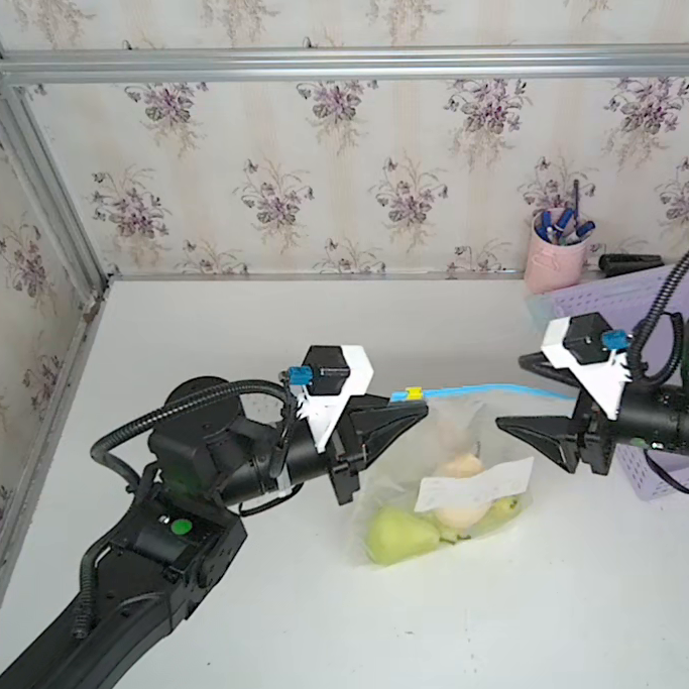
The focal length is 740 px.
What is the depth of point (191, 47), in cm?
96.2
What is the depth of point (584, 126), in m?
1.082
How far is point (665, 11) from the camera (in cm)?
95.0
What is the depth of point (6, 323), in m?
1.023
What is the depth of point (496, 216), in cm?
118.5
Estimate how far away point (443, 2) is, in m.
0.939
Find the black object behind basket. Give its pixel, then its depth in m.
(610, 264), 1.249 m
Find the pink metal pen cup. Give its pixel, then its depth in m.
(548, 265), 1.150 m
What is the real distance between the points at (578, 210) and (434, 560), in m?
0.607
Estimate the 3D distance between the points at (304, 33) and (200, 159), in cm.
25.9
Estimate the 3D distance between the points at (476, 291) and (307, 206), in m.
0.314
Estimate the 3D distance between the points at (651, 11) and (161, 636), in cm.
90.9
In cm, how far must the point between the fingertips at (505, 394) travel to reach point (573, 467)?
9.4
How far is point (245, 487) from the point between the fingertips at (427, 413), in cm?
16.9
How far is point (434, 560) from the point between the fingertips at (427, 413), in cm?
27.1
